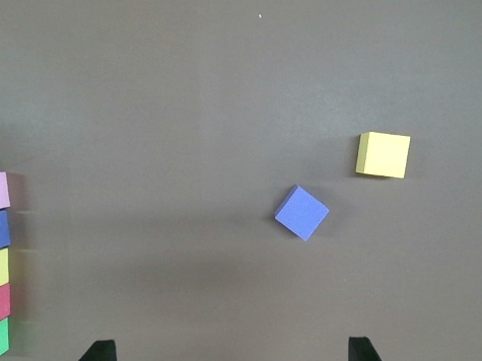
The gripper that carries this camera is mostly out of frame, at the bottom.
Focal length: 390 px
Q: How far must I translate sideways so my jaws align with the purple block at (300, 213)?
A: right by 7.7 cm
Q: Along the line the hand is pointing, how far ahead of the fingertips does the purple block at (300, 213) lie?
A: ~43.0 cm
